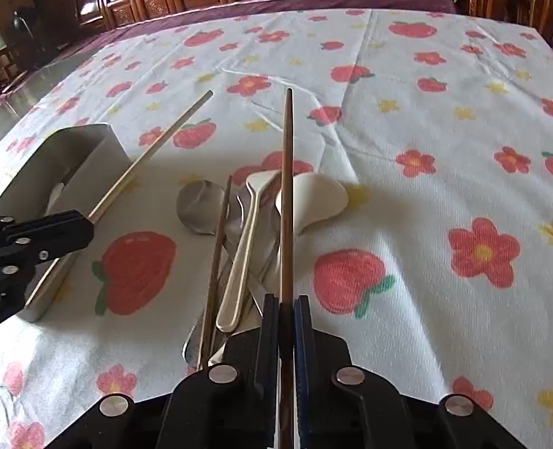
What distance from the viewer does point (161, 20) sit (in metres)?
1.26

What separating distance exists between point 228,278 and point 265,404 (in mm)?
156

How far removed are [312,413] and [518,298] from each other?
0.611ft

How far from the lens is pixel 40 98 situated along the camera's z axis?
661 mm

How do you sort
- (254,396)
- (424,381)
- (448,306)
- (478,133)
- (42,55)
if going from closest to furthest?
(254,396)
(424,381)
(448,306)
(478,133)
(42,55)

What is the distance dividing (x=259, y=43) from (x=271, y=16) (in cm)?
15.3

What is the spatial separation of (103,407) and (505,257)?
9.59 inches

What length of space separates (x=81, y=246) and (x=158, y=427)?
14.4 centimetres

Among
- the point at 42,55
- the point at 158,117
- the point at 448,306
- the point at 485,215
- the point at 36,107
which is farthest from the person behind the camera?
the point at 42,55

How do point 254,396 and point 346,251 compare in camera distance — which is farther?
point 346,251

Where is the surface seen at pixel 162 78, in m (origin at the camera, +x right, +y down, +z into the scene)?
(-0.182, -0.230, 0.500)

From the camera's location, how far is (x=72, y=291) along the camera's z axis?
0.26 metres

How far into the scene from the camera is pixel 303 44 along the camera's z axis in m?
0.48

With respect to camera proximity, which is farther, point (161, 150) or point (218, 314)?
point (161, 150)

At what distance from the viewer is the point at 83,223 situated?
0.18 metres

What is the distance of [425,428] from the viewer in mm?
66

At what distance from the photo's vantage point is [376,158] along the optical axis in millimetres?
289

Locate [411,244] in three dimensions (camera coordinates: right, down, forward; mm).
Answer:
(93, 14, 229)

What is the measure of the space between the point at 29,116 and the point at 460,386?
83.7 cm

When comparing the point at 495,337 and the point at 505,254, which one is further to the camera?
the point at 505,254

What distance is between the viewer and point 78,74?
66.9cm

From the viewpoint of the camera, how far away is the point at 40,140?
1.583ft

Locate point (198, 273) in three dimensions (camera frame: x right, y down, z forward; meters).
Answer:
(-0.057, 0.036, 0.249)
